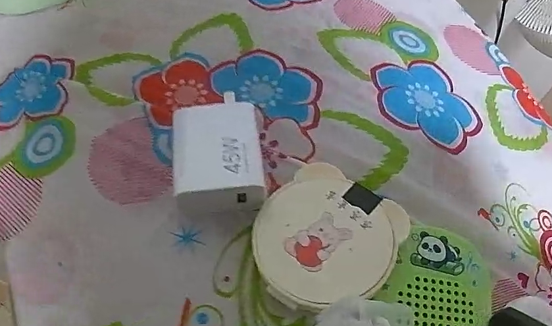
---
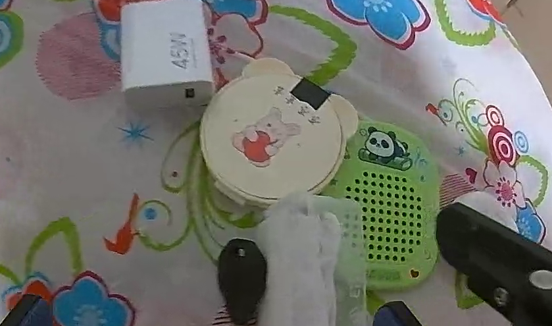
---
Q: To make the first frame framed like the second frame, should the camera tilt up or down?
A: down
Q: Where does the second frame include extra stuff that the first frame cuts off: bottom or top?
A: bottom
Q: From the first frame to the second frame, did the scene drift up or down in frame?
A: up
